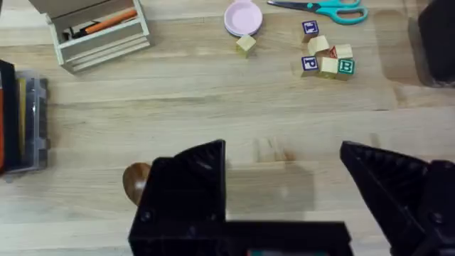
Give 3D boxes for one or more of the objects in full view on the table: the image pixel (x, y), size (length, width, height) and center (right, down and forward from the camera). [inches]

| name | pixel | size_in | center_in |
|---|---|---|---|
| clear plastic case | [35, 156] | [8.2, 2.6, 1.2] | [-15.2, -0.7, 20.1] |

